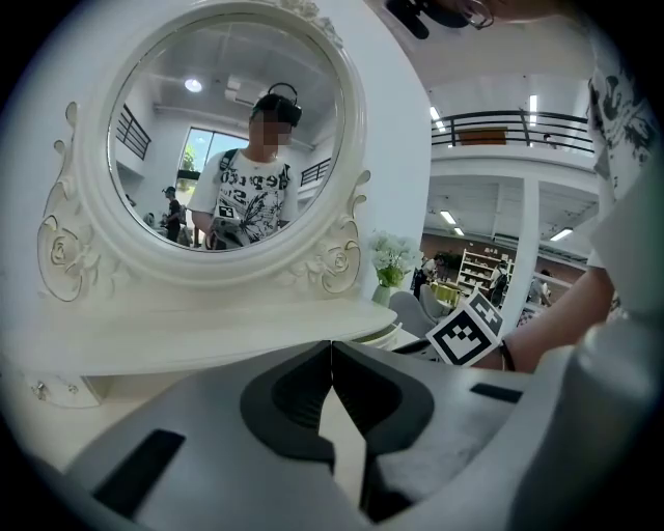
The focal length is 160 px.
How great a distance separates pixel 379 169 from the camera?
0.432 m

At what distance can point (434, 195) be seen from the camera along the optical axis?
3451mm

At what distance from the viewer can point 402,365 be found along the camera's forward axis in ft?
0.221

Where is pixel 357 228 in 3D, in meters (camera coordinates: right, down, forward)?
(0.058, -0.086, 0.368)

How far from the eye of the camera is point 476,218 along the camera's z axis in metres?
3.102

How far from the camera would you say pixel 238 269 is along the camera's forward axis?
0.221m

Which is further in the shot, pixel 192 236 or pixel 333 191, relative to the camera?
pixel 333 191

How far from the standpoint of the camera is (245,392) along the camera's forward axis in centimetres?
4.6

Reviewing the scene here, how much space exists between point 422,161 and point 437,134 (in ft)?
9.571

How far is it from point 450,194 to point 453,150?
1.371 metres

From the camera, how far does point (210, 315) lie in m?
0.205

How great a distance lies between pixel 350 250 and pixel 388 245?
0.310 feet

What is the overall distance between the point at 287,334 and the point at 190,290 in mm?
162

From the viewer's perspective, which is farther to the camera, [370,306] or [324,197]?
[370,306]

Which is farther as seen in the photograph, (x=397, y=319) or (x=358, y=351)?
(x=397, y=319)

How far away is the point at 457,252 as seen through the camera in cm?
370.3

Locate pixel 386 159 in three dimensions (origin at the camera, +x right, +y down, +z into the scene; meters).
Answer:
(0.176, -0.347, 0.445)

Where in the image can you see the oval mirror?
(224, 134)
